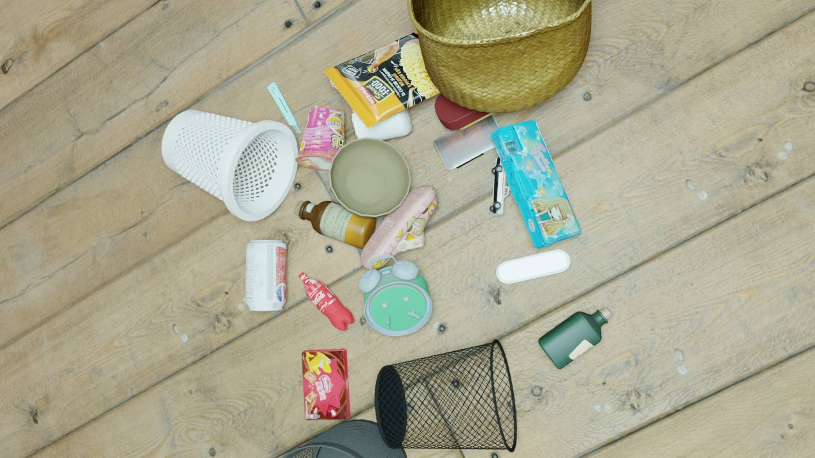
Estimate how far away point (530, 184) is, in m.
1.028
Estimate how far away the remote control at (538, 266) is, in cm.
107.3
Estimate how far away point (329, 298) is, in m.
1.117
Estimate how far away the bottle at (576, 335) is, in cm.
102.6
